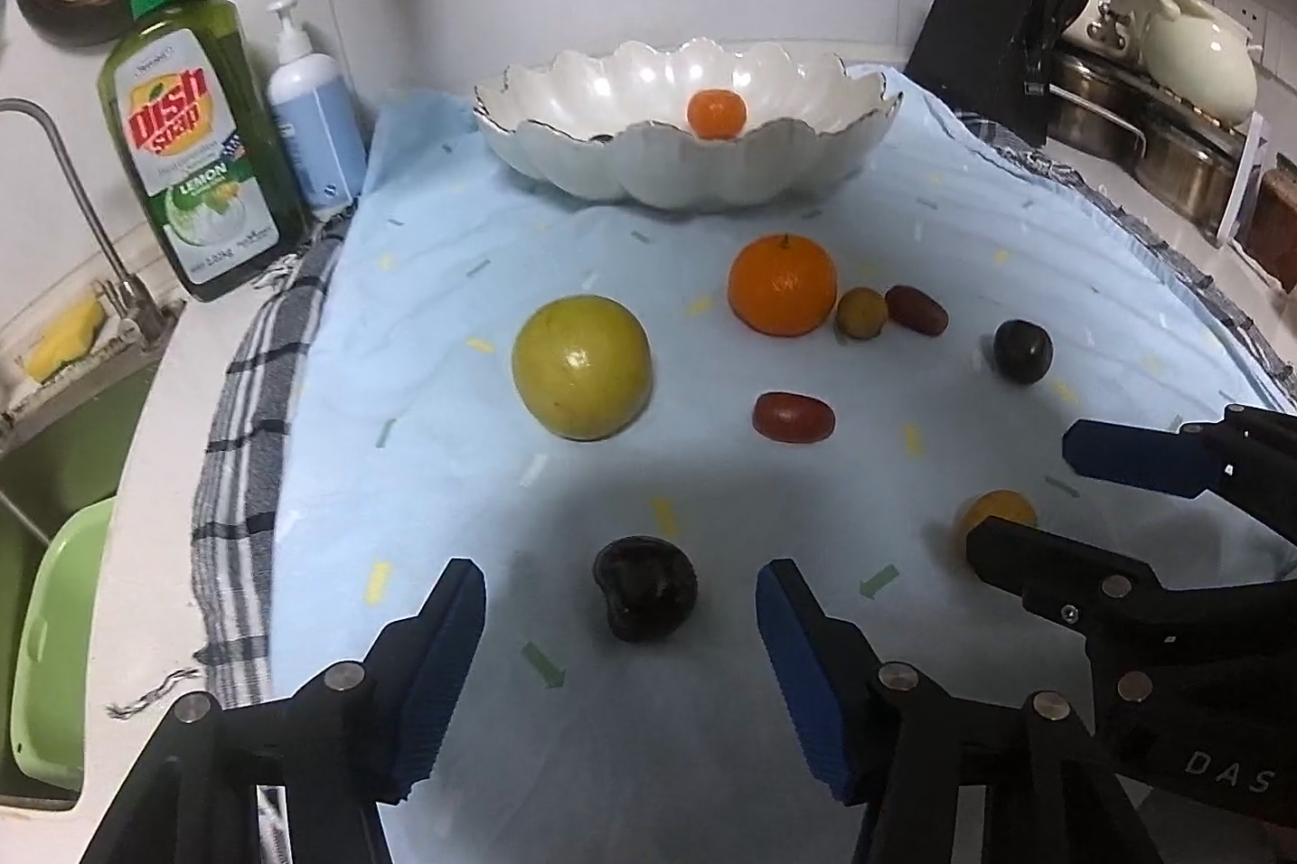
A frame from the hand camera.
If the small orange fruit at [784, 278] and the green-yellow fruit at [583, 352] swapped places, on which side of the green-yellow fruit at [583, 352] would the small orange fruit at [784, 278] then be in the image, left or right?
Left.
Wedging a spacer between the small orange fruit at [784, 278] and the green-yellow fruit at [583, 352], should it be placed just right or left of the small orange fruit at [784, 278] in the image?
Left.
